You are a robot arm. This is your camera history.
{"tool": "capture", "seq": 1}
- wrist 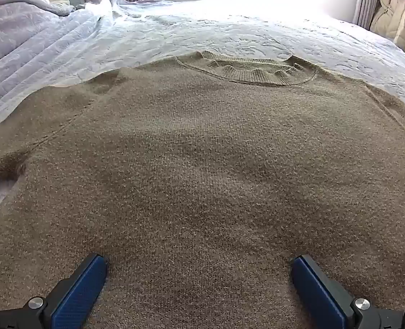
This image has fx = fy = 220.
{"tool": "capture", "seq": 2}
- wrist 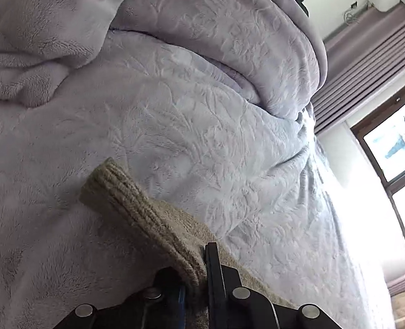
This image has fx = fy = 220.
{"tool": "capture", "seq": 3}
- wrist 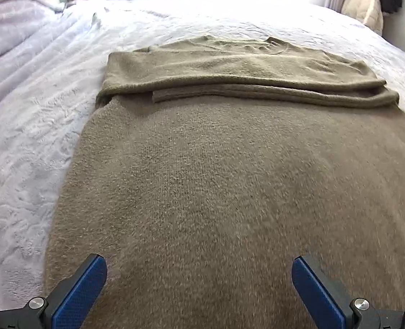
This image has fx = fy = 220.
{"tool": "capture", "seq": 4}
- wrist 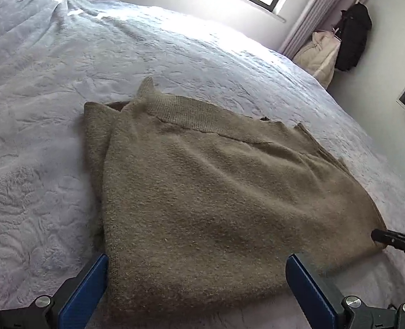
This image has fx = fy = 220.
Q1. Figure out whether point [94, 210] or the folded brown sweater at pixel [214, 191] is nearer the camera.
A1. Point [94, 210].

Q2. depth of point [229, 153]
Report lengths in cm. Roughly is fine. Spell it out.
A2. Twenty-five centimetres.

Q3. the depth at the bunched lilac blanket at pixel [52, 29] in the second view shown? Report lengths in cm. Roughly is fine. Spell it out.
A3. Eleven centimetres.

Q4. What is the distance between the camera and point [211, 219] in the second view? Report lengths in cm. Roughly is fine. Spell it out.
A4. Nineteen centimetres.

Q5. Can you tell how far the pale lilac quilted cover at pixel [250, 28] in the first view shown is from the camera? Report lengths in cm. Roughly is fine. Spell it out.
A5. Forty-three centimetres.

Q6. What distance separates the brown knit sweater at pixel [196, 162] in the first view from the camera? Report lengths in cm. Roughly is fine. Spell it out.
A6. Thirteen centimetres.

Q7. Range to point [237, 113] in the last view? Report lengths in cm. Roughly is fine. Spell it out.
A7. Thirty-six centimetres.

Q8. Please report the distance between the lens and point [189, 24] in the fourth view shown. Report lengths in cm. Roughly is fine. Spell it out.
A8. Ninety-four centimetres.

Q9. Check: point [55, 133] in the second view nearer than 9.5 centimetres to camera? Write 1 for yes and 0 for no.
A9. 0

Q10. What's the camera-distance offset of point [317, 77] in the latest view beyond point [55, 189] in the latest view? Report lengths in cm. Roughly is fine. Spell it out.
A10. One hundred forty-four centimetres.

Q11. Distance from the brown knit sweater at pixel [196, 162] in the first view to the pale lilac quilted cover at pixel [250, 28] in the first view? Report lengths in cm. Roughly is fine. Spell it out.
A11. Forty-four centimetres.

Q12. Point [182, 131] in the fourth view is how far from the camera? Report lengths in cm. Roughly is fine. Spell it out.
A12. Twenty-six centimetres.

